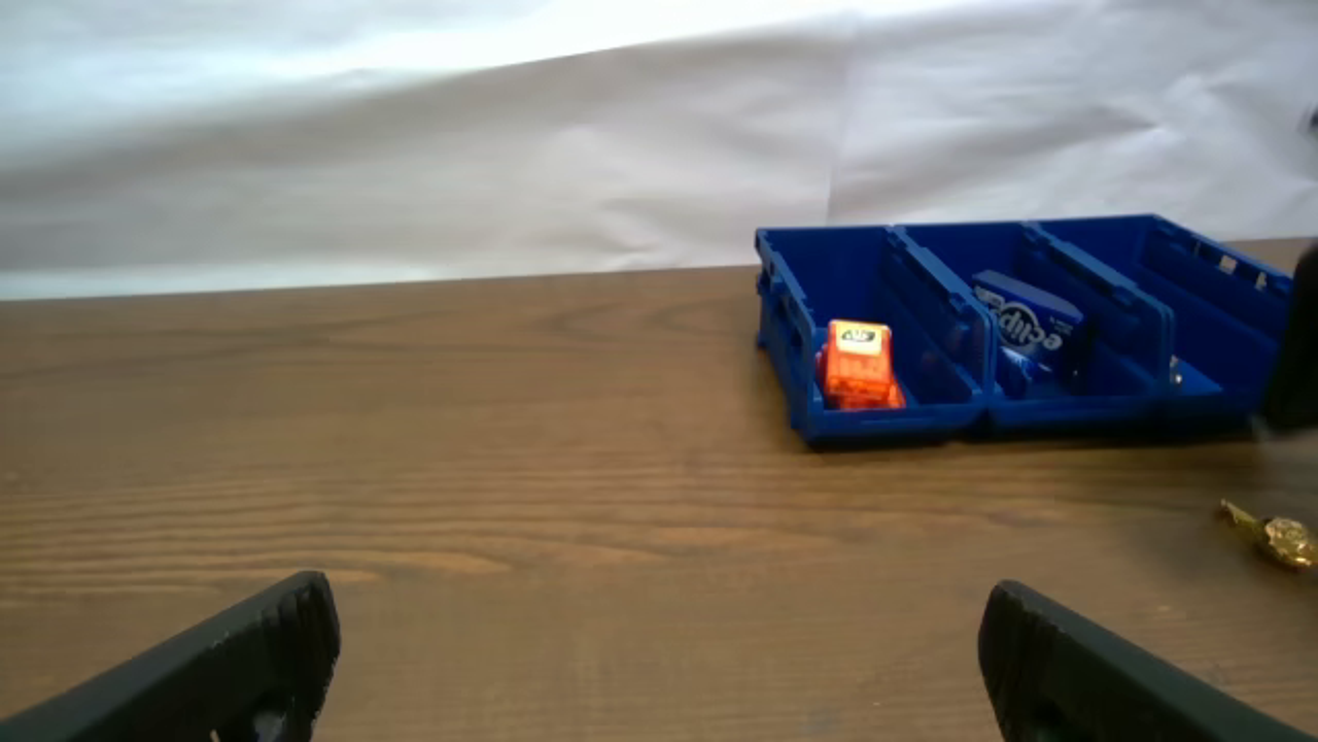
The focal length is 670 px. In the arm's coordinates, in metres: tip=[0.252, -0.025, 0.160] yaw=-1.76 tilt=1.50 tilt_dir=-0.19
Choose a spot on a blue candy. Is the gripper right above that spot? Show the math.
Blue candy: pixel (1024, 318)
Where the gripper would land: below the image
Error right in the image ≈ 0.222 m
Error up in the image ≈ 0.331 m
Image right, in the arm's axes = (cos(yaw), sin(yaw)) = (cos(-1.76), sin(-1.76)) = (-0.188, -0.982)
Image up, in the arm's axes = (-sin(yaw), cos(yaw)) = (0.982, -0.188)
Move = error right × image right + error up × image up = 0.222 × (-0.188, -0.982) + 0.331 × (0.982, -0.188) = (0.283, -0.280) m
Target = tip + move = (0.252, -0.025) + (0.283, -0.280) = (0.535, -0.305) m
Length of the move = √(0.283² + (-0.280)²) = 0.398 m
Lined up (within 0.02 m)? 0.398 ≥ 0.02, so no
